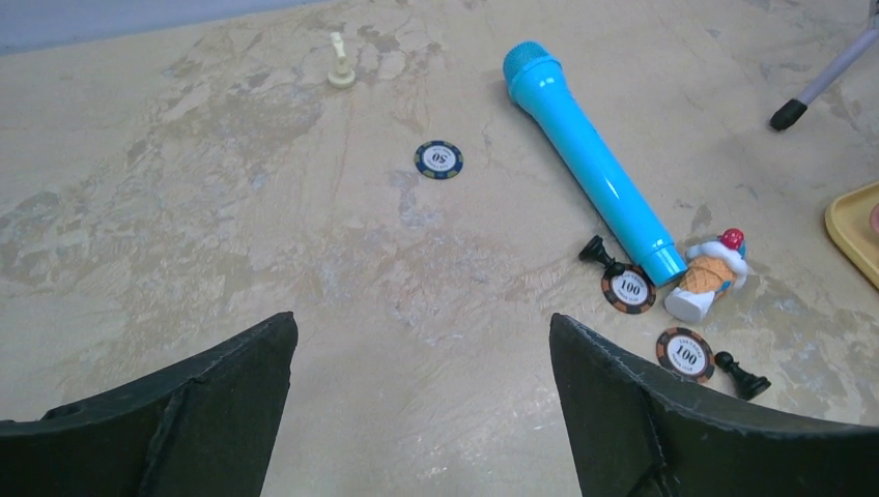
The distance from the camera to the tray @ (x=850, y=211) is 38.3 cm.
With respect to the fingers, the tray @ (x=850, y=211) is located on the right.
